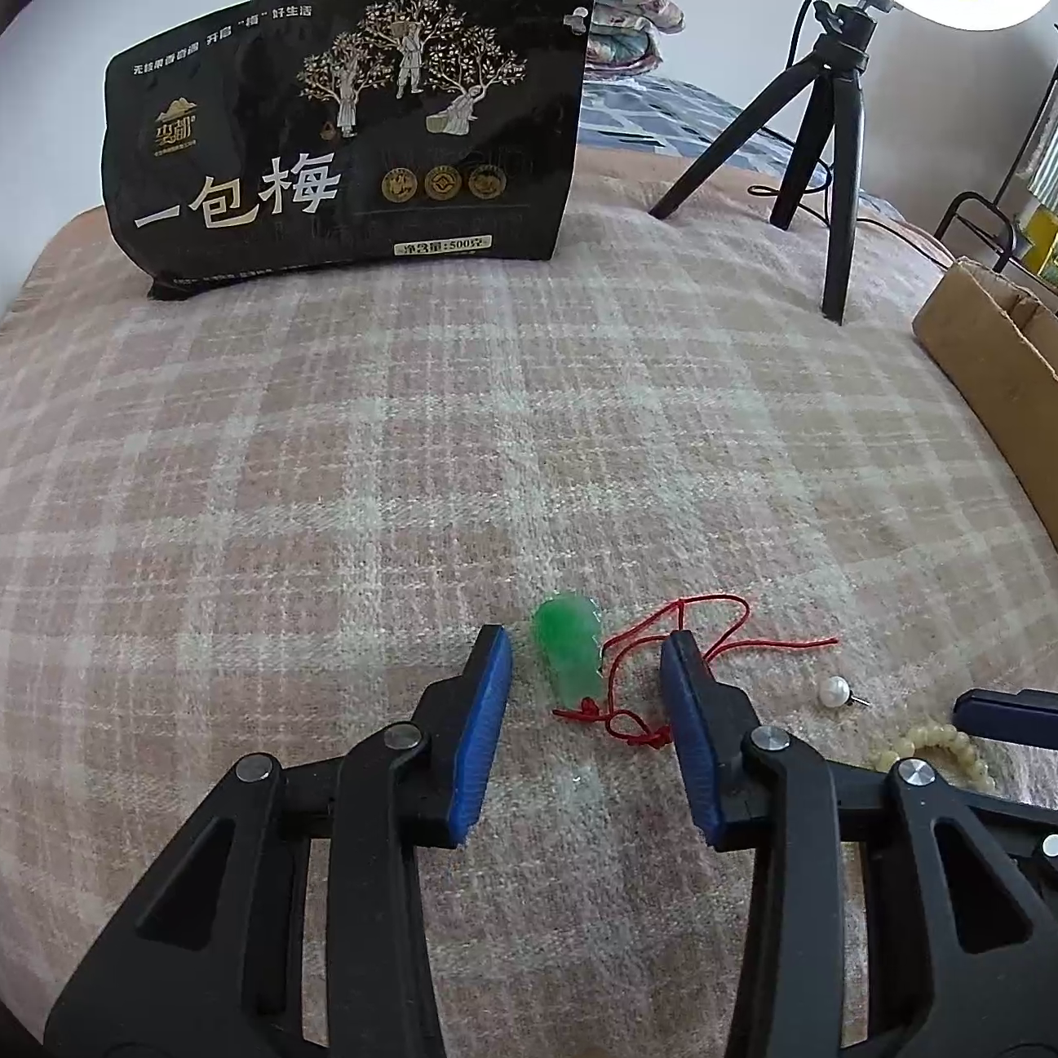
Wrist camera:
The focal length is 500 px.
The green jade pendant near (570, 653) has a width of 16 millimeters.
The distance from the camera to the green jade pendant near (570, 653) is 123 millimeters.
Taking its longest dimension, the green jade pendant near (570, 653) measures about 29 millimeters.
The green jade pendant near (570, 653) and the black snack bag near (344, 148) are 222 millimeters apart.
